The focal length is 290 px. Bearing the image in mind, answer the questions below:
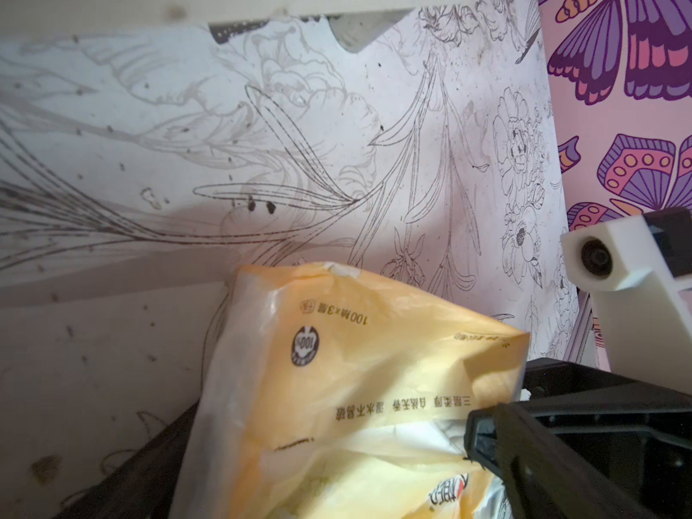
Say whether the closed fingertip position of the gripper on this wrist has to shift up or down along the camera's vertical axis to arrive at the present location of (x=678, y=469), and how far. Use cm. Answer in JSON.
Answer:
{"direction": "down", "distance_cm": 2.1}

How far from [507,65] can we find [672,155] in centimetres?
25.0

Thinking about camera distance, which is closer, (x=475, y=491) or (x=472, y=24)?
(x=475, y=491)

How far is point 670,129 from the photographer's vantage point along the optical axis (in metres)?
0.31

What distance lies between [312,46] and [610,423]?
184mm

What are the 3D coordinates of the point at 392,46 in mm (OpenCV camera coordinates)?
(25, -107, 153)

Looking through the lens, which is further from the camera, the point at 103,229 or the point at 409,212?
the point at 409,212

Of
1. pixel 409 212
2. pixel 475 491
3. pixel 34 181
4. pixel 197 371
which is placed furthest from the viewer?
pixel 409 212

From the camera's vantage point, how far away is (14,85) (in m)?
0.07

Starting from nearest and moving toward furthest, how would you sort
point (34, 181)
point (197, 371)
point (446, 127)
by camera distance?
point (34, 181), point (197, 371), point (446, 127)

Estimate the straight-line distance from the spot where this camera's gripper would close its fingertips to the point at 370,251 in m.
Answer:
0.07

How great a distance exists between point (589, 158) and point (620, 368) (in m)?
0.35

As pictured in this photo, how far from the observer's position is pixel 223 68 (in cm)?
9.9

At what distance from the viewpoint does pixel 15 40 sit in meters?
0.07

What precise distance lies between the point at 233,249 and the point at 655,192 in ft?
1.62

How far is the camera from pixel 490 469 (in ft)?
0.37

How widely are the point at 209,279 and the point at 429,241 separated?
0.12m

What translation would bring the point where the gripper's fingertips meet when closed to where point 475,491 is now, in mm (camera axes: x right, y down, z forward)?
(49, 42, 24)

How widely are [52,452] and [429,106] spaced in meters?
0.21

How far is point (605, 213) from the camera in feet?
1.27

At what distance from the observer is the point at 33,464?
0.07 meters

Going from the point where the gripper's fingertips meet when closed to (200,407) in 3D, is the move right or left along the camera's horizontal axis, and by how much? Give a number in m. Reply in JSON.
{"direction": "left", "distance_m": 0.039}

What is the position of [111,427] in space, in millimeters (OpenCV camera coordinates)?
(-63, 43, 83)

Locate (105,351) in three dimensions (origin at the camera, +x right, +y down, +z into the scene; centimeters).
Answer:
(-6.4, 2.3, 8.2)

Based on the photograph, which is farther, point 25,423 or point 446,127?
point 446,127

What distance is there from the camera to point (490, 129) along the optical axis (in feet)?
0.75

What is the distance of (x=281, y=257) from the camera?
0.372 ft
